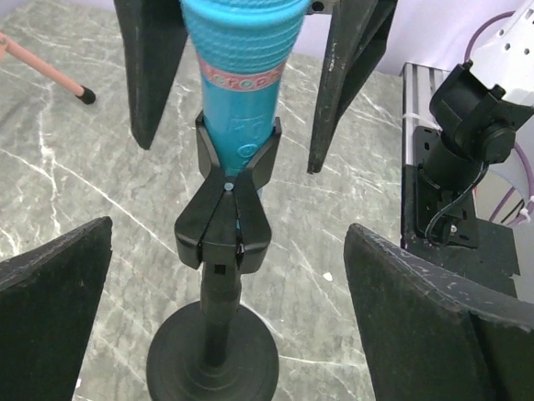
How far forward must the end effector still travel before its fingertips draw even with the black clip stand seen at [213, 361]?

6 millimetres

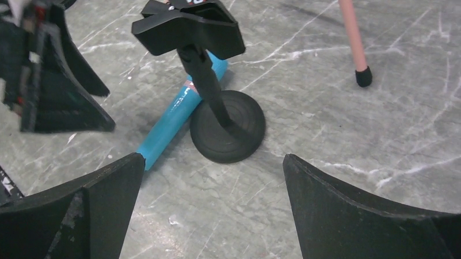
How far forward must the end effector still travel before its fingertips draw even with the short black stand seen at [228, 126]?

144 millimetres

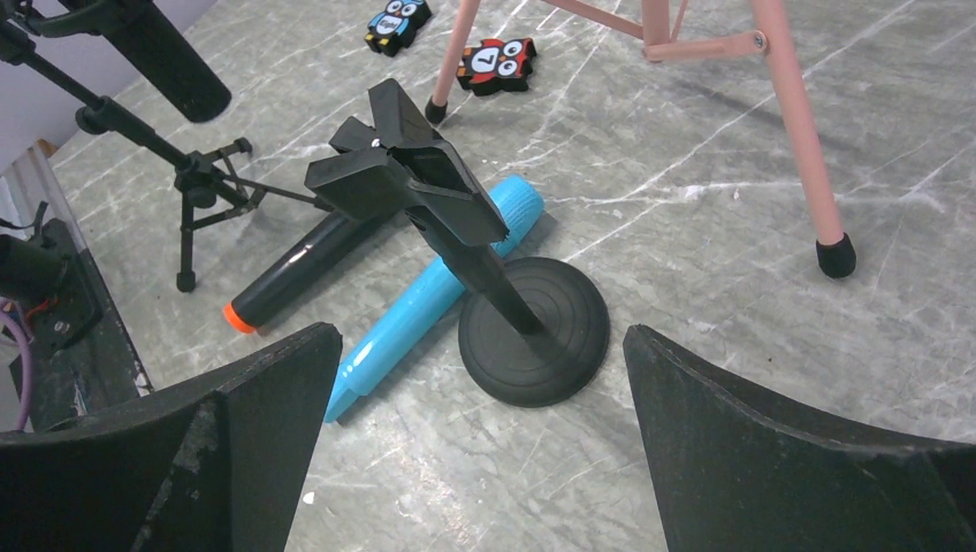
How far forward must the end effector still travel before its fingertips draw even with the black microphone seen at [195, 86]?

215 millimetres

